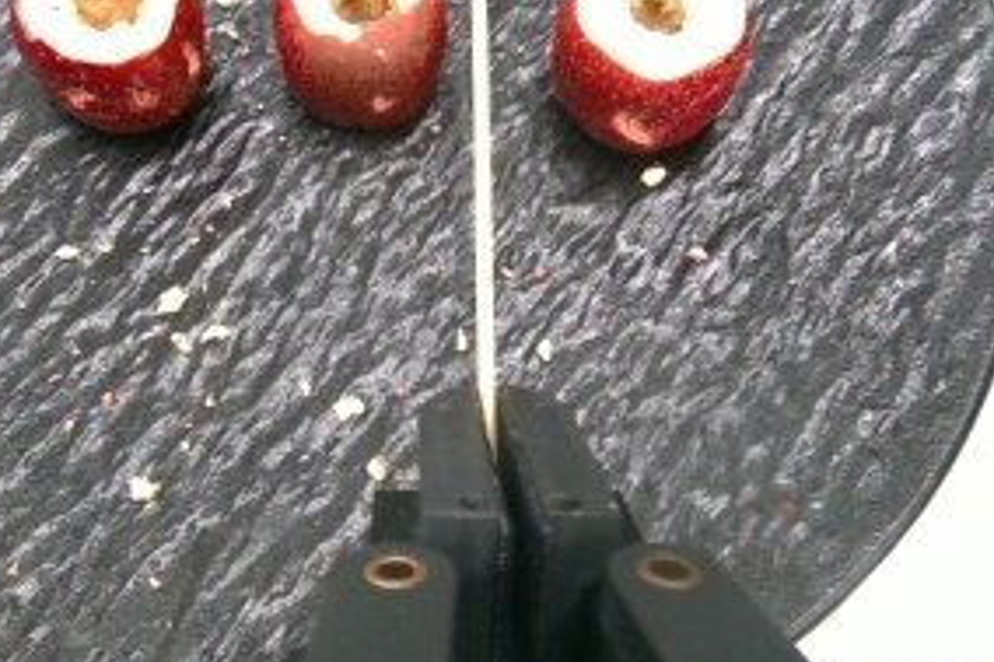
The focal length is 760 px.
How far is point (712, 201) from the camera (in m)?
0.128
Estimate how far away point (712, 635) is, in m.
0.061
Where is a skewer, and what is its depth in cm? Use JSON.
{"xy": [481, 197], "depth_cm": 13.1}
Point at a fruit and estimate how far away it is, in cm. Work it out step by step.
Position in the image: (362, 47)
Edge pixels: (281, 59), (442, 59)
Size in pixels = 442 − 281 = 161 px
Real size ≈ 2.6 cm
Depth = focal length × real size ÷ size in pixels = 760 × 2.6 ÷ 161 = 12.3 cm
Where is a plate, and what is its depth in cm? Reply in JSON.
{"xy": [19, 338], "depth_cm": 12.1}
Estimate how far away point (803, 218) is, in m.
0.124
